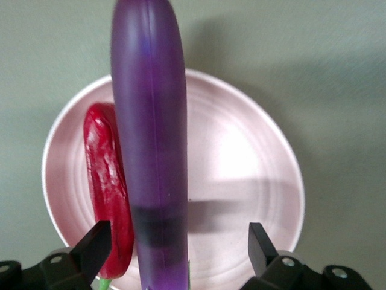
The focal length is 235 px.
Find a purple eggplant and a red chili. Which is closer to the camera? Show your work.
Purple eggplant: at (151, 151), depth ≈ 12.3 cm
Red chili: at (108, 187), depth ≈ 16.4 cm
Depths: 12.3 < 16.4
Closer to the camera: purple eggplant
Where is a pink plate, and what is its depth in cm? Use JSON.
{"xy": [242, 169], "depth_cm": 17.5}
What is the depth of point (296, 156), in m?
0.172
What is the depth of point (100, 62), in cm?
17.6
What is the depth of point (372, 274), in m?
0.188
